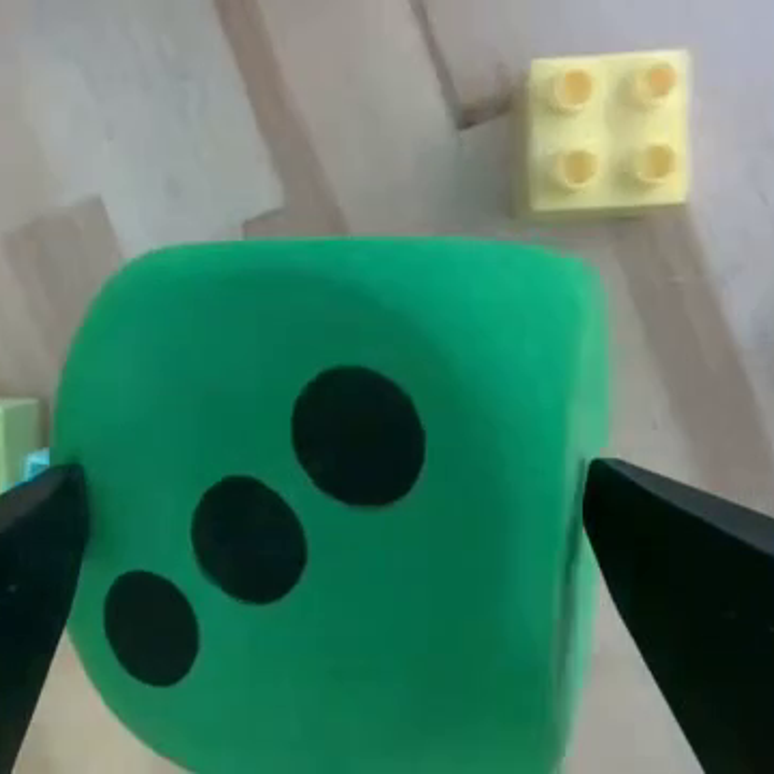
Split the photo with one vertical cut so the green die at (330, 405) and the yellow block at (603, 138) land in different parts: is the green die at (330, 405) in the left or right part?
Left
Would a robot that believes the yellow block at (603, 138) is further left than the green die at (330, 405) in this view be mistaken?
Yes
